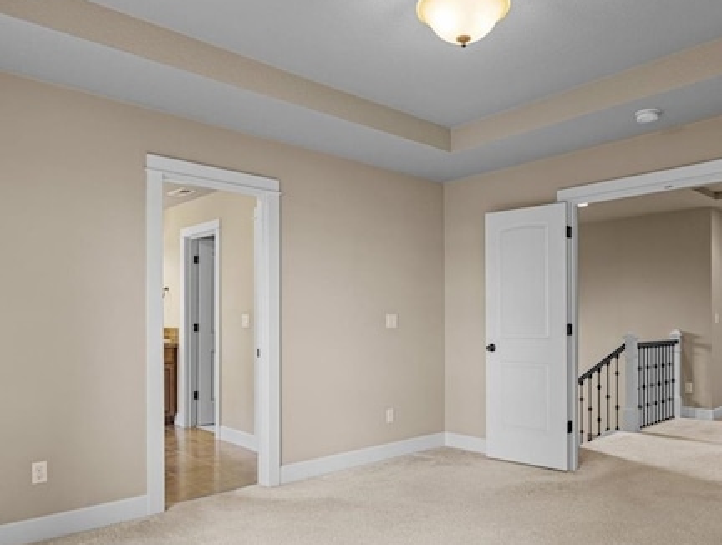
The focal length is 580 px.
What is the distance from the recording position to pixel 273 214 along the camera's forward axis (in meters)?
4.37

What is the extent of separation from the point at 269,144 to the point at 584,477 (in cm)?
343

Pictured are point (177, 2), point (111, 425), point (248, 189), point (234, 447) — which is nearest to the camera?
point (177, 2)

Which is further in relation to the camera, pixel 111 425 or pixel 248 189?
pixel 248 189

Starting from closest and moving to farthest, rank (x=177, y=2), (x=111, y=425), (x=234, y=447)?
(x=177, y=2)
(x=111, y=425)
(x=234, y=447)

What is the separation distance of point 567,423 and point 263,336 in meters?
2.45

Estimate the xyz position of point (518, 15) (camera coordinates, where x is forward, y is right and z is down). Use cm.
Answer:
(294, 79, -126)

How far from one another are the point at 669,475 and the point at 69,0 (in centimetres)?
483

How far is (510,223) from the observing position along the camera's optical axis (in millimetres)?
4832

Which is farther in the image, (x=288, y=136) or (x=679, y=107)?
(x=288, y=136)

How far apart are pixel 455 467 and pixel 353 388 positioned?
1.05 m

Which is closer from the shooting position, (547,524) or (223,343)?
(547,524)

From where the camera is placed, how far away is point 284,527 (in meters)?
3.27

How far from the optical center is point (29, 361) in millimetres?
3232

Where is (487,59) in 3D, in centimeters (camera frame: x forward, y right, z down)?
(342, 74, -122)

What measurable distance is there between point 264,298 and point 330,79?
1585 millimetres

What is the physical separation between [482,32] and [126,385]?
2772 mm

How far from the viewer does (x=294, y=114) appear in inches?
151

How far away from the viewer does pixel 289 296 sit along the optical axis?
440 centimetres

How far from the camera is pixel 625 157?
4.25m

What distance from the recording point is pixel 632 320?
761 centimetres

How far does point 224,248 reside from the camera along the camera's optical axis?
6057mm

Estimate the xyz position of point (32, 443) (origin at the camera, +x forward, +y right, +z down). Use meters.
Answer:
(3.20, -1.78, 0.94)
